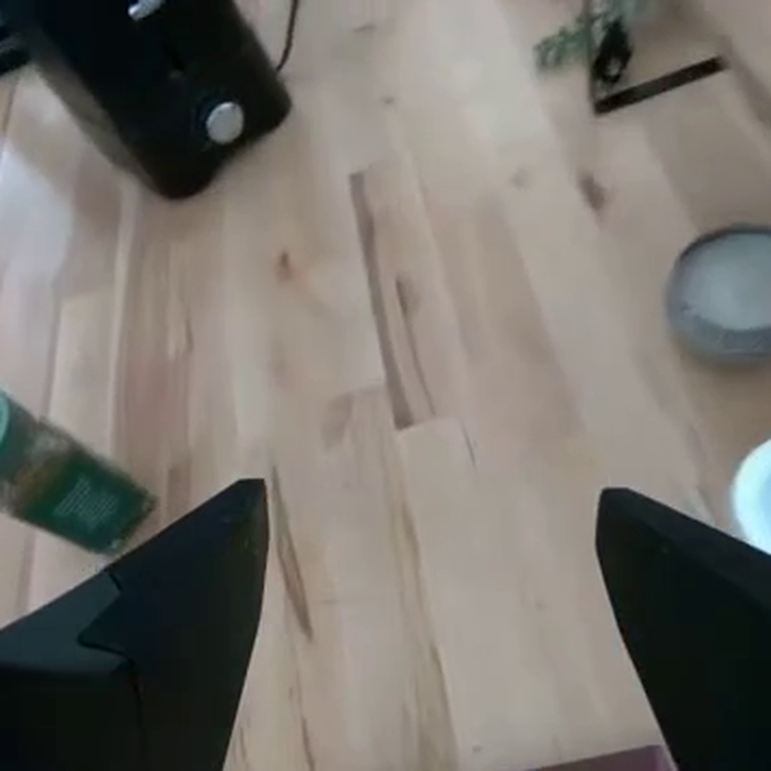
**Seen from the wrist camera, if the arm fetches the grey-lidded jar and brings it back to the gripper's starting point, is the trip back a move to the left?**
yes

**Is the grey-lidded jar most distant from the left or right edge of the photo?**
left

